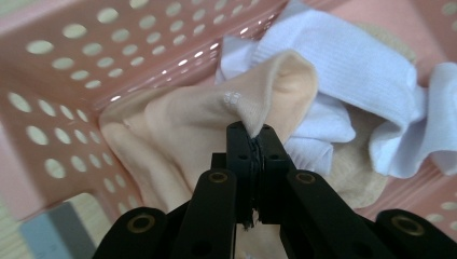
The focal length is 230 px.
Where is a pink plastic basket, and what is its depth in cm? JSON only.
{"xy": [89, 50], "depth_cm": 11.4}
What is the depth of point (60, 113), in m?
0.118
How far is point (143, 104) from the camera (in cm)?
16.1
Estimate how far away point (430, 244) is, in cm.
5.1
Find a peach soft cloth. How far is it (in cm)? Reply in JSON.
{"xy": [164, 124], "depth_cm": 15.2}
